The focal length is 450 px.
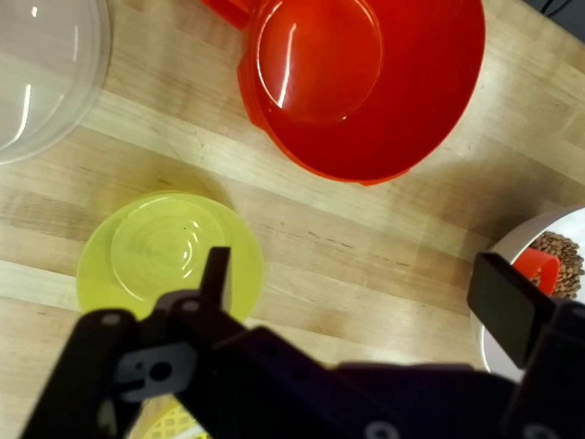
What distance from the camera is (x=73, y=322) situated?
0.318 metres

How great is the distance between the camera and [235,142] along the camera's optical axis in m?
0.313

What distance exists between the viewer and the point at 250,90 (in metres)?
0.229

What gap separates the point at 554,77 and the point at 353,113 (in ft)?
0.599

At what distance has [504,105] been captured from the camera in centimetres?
37.4

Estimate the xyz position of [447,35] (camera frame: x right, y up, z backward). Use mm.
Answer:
(93, 111, -274)

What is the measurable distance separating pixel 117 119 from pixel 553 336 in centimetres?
26.5

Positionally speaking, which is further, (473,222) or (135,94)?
(473,222)

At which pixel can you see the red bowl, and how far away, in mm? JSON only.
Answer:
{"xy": [369, 91], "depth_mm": 329}

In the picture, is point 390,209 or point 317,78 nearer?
point 317,78

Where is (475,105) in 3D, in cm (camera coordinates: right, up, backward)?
(14.6, 9.2, -36.5)

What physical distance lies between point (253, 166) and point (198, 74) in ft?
0.241

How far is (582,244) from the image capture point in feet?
1.384

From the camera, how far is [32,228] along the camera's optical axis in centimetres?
28.9

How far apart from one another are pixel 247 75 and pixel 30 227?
0.592ft

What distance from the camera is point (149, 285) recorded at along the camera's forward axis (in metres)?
0.328

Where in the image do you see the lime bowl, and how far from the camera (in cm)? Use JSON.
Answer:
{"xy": [156, 244], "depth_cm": 31.8}

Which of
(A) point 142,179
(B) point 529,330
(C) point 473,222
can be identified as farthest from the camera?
(C) point 473,222

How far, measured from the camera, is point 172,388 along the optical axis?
4.49 inches
